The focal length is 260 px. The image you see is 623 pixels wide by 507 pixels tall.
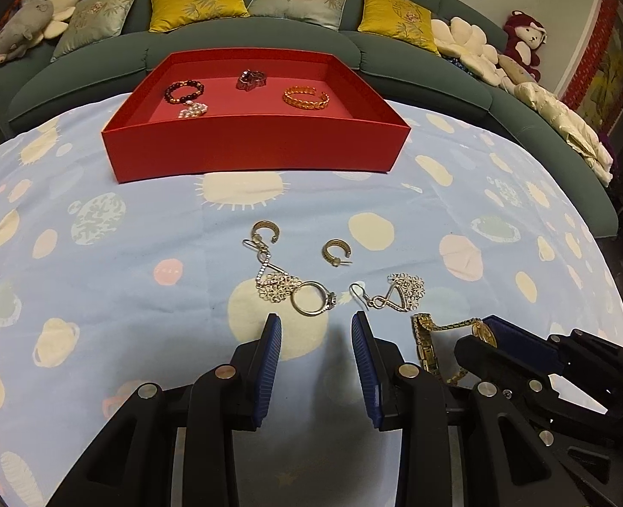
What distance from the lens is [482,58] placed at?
1.030 metres

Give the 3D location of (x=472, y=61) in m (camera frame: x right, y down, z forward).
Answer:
(0.805, -0.974, 0.889)

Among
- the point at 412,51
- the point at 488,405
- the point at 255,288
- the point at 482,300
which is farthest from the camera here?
the point at 412,51

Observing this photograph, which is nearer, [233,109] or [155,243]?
[155,243]

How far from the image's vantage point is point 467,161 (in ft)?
0.969

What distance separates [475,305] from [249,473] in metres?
0.180

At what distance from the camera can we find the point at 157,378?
0.347 ft

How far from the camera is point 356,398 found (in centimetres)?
12.0

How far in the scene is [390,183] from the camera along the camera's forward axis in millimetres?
223

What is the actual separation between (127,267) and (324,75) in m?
0.374

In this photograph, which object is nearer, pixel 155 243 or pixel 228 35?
pixel 155 243

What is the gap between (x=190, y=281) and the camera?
14.0cm

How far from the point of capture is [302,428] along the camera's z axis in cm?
10.7

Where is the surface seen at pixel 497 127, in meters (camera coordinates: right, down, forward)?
(0.824, -0.564, 0.868)

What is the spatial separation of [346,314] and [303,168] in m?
0.123

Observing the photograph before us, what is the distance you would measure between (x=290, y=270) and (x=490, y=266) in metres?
0.170

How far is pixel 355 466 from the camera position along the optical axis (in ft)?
0.322

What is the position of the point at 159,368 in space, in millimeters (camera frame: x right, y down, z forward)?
(-77, 57, 109)

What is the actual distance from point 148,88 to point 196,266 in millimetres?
220

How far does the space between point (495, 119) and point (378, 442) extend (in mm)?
1298

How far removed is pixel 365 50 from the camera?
2.358ft

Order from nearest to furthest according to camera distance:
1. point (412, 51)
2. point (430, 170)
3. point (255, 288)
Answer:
point (255, 288), point (430, 170), point (412, 51)

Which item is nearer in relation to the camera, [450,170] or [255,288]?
[255,288]
